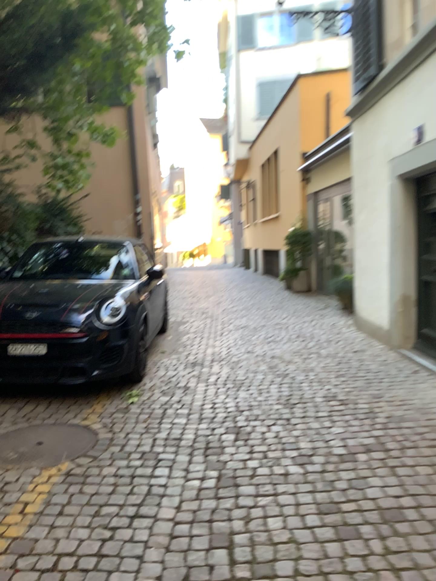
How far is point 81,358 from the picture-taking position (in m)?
4.10

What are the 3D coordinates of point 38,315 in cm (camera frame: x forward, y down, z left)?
(421, 27, 156)

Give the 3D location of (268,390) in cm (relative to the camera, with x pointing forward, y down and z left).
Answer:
(411, 91, -43)

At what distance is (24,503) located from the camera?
7.94 feet

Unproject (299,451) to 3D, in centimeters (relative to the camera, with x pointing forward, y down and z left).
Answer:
(291, 102, -50)

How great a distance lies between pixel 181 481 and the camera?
8.68 ft

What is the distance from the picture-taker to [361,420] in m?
3.33

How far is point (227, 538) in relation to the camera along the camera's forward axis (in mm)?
2145

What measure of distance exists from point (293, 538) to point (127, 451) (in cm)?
127

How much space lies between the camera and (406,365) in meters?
4.57

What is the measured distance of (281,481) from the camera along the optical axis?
2586mm

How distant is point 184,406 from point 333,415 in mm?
1164

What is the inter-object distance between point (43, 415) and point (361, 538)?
8.16 feet

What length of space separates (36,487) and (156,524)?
75 cm

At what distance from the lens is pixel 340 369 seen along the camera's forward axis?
179 inches

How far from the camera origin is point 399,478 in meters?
2.52
